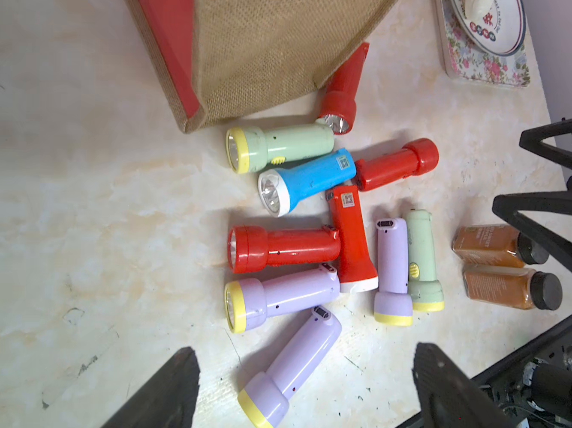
**Along the gripper's pointing direction, how far is the fingertip plane from the lilac flashlight located at column 393, row 301 (metres)?**
0.190 m

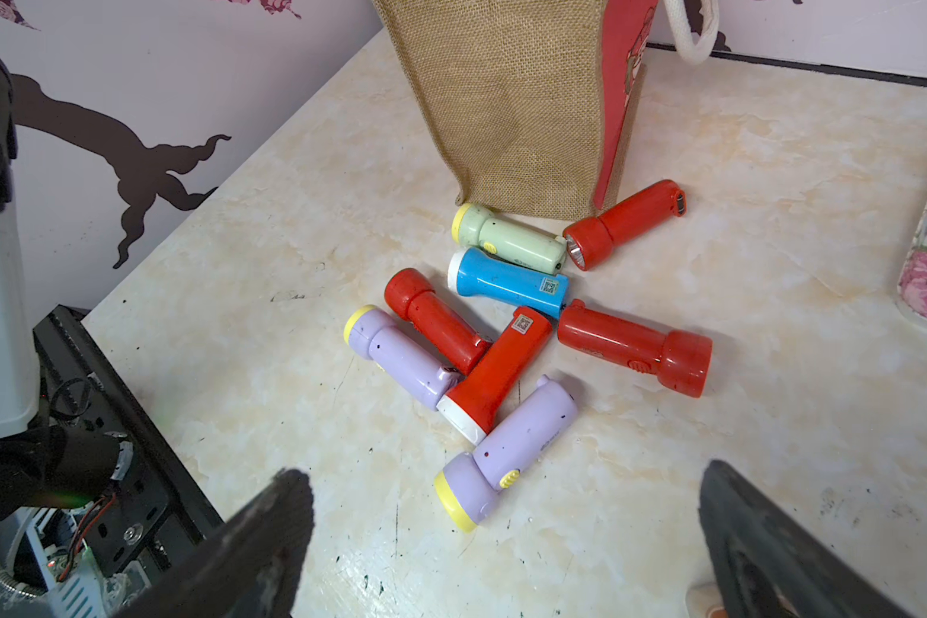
**Along the gripper's pointing direction, how far is the fingertip plane from the pale green flashlight located at column 521, row 245 (metres)?**
0.306 m

